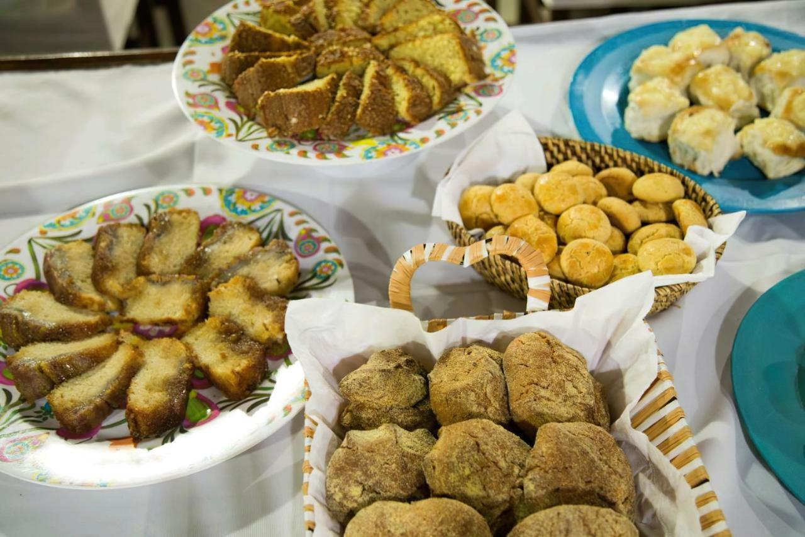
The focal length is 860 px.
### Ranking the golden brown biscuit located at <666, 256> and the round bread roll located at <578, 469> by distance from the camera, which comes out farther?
the golden brown biscuit

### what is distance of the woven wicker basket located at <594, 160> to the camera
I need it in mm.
836 mm

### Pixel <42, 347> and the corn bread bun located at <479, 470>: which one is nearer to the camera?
the corn bread bun located at <479, 470>

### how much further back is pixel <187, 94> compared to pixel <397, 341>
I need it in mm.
228 mm

